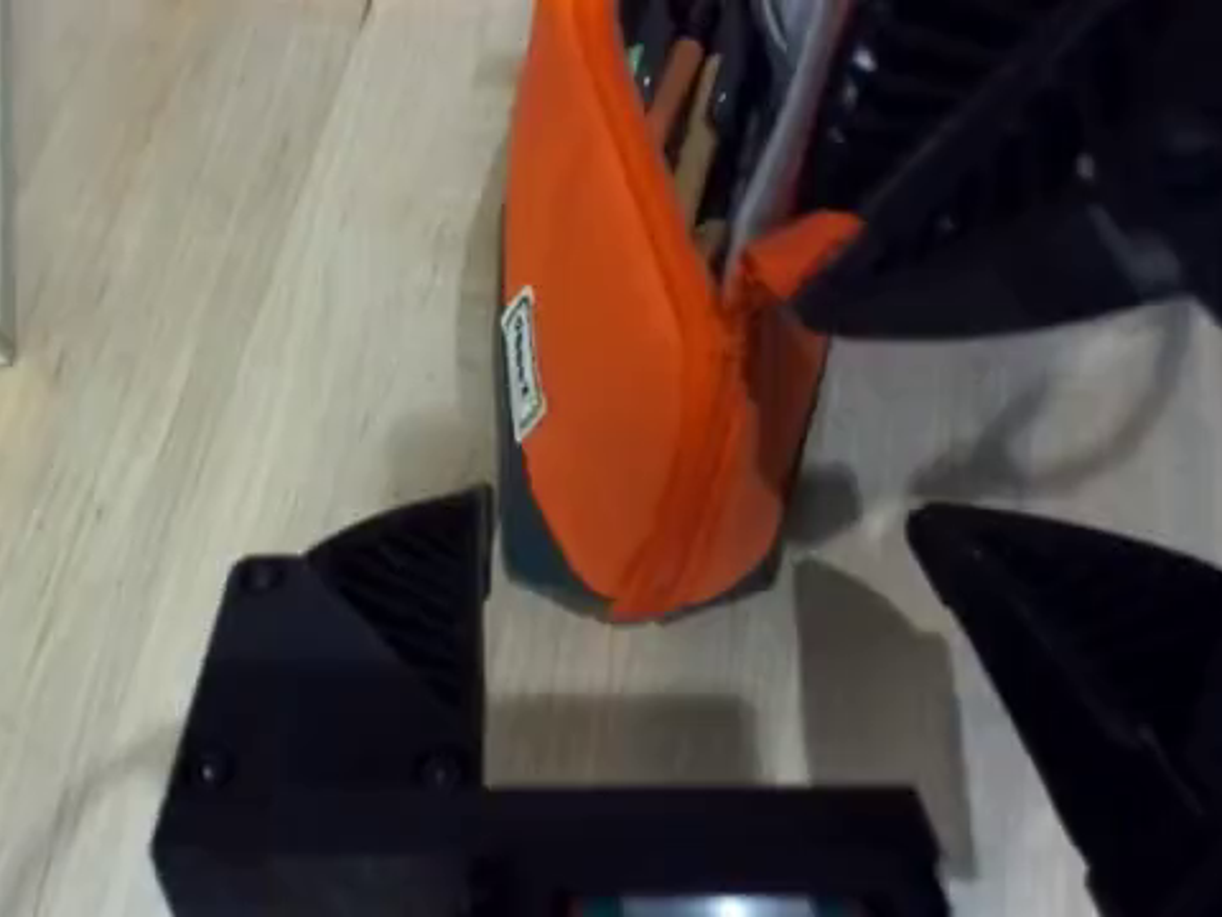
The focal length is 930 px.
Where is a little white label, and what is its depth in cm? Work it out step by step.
Position in the image: (528, 398)
Edges: (515, 297), (531, 431)
Apparent size = sqrt((531 - 515)^2 + (431 - 297)^2) = 135 px
Physical size: about 3.6 cm
Distance = focal length * physical size / apparent size = 930 * 3.6 / 135 = 24.8 cm
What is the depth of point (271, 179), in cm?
31.7
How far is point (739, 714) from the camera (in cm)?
26.3
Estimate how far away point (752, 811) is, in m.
0.10
